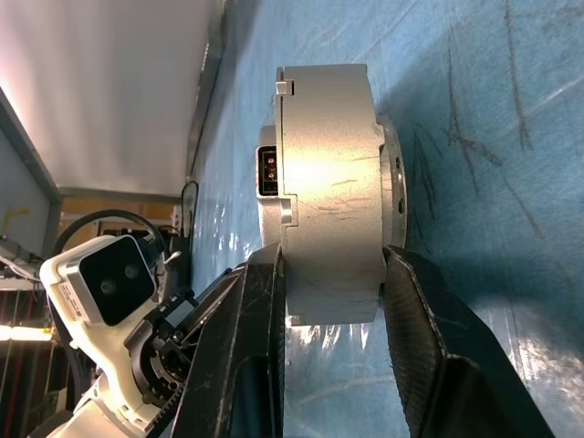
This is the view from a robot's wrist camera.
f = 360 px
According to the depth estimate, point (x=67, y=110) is 851 millimetres from the camera.
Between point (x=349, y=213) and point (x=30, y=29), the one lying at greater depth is point (x=30, y=29).
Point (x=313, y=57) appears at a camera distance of 241 millimetres.
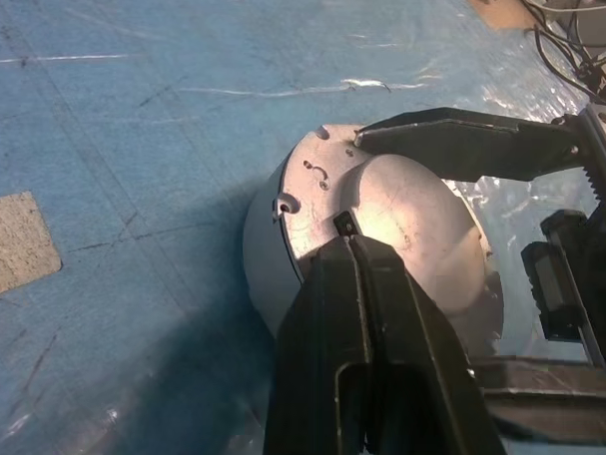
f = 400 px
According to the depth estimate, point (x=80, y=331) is 97 millimetres from the camera.
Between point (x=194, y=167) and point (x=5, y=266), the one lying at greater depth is point (x=194, y=167).
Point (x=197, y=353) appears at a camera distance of 110 millimetres.
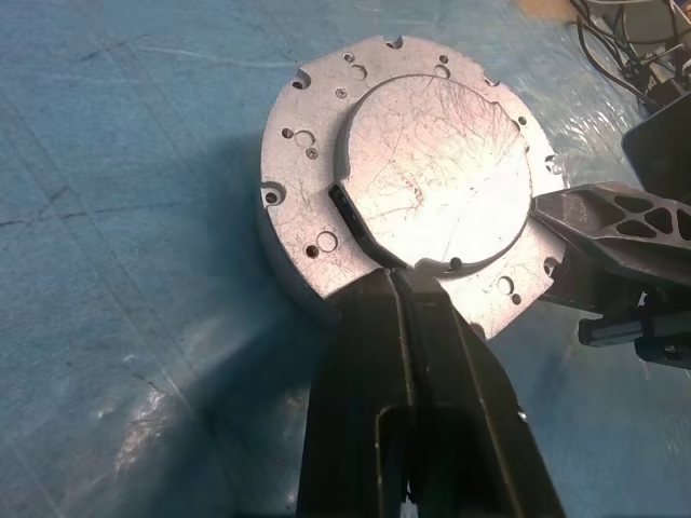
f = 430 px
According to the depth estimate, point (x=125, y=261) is 102 millimetres from the camera.
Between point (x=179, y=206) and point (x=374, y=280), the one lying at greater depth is point (x=179, y=206).
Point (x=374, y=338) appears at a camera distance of 70 millimetres.
